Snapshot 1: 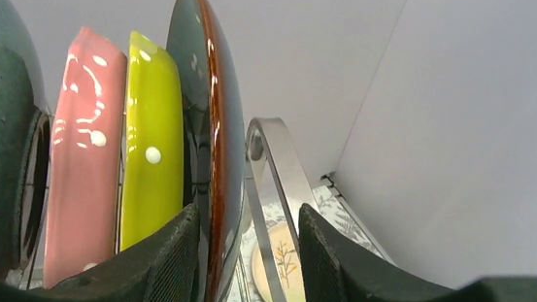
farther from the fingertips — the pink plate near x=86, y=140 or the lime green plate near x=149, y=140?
The pink plate.

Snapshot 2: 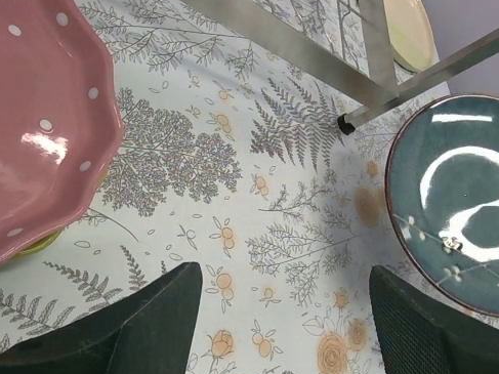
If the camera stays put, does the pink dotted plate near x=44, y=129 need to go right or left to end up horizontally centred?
Right.

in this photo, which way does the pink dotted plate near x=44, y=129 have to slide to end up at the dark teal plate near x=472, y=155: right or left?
Right.

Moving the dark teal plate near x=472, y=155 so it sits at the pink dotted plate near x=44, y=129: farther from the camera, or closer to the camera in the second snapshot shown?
Closer.

